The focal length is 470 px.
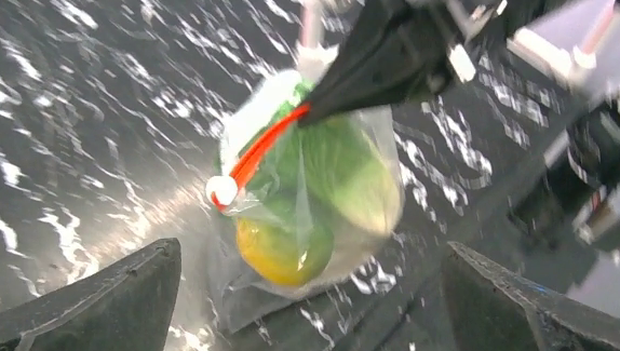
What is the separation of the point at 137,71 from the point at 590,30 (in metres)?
0.65

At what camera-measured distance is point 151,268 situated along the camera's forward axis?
12.5 centimetres

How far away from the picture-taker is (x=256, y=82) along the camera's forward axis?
2.031ft

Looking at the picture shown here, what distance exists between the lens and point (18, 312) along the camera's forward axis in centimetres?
8.7

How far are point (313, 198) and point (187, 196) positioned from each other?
22.2 cm

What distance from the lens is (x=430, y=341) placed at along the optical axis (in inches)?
18.15

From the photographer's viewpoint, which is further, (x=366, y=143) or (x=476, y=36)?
(x=366, y=143)

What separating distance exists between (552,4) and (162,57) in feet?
1.57

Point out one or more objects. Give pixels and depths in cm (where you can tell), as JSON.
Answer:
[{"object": "white slider", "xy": [221, 190]}, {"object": "yellow-green fruit", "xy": [282, 244], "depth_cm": 32.2}]

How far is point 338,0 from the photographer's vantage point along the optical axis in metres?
0.51

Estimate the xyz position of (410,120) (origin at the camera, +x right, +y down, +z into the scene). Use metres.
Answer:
(0.138, -0.075, 0.639)

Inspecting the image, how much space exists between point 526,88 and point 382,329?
1.584 feet

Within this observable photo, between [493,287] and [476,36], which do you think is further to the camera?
[476,36]

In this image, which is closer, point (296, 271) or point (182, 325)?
point (296, 271)

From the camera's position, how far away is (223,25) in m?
0.67

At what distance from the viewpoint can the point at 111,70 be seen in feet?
1.90

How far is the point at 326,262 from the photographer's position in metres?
0.34

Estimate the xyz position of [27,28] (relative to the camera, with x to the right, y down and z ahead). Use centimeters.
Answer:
(-35.4, -18.4, 59.2)
